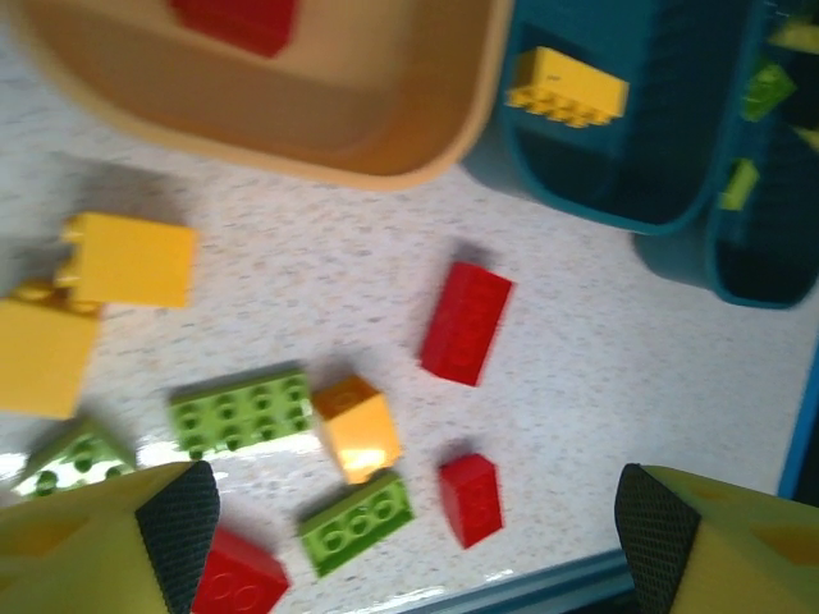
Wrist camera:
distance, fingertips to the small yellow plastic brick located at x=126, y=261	14.4 centimeters
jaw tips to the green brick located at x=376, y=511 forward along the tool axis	12.9 centimeters
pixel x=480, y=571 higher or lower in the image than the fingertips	Lower
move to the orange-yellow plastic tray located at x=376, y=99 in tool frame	Left by 2.1 centimeters, up by 5.3 centimeters and forward by 19.3 centimeters
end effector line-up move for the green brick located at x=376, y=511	Left by 2.2 centimeters and down by 15.7 centimeters
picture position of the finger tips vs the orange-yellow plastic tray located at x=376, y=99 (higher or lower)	Lower
